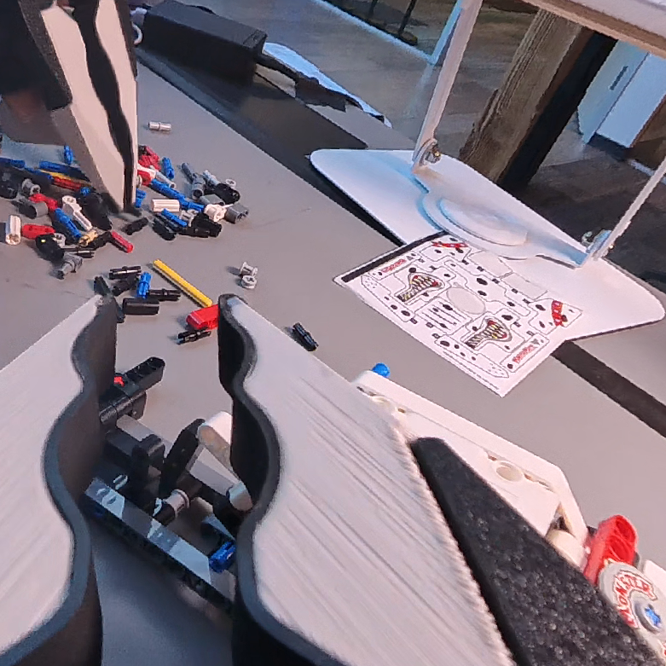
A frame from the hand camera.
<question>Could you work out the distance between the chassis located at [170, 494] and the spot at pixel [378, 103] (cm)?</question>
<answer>322.8</answer>
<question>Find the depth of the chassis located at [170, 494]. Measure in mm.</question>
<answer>211</answer>
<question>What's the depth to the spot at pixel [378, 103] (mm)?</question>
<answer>3254</answer>
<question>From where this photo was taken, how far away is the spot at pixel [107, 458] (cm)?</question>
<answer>22.6</answer>
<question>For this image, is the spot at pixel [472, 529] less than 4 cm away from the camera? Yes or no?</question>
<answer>no</answer>
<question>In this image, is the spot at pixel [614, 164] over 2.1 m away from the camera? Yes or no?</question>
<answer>yes</answer>
